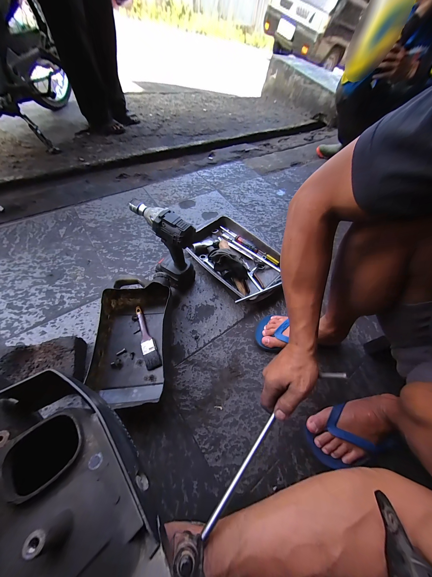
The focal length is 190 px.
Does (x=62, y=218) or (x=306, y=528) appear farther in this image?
(x=62, y=218)

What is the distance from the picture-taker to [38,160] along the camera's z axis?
0.994 meters

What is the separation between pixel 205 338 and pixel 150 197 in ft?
2.279

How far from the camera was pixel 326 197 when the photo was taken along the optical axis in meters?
0.247

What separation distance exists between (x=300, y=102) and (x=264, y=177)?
125.0 cm

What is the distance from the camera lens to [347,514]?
229mm

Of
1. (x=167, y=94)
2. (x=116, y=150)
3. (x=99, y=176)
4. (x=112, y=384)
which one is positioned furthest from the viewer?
(x=167, y=94)

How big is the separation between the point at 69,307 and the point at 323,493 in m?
0.678

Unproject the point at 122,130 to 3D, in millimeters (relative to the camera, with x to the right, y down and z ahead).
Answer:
(-624, -1051, 1273)

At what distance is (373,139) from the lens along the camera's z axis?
0.652ft

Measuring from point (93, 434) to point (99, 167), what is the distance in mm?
1261

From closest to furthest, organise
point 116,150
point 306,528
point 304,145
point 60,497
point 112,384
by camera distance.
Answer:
point 60,497 → point 306,528 → point 112,384 → point 116,150 → point 304,145

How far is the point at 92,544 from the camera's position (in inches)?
5.39

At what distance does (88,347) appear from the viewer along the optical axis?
1.644 feet

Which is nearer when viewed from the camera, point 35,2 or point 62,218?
point 62,218

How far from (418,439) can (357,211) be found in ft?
0.987

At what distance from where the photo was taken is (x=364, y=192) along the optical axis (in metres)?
0.209

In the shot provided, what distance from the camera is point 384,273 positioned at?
280mm

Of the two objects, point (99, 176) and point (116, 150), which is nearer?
point (99, 176)

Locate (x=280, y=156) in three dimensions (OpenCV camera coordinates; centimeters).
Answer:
(40.2, -82.1, 118.8)

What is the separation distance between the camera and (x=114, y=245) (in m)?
0.693

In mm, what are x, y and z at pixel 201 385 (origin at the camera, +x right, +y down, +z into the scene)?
(-37, 247, 485)

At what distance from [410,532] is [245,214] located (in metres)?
0.880
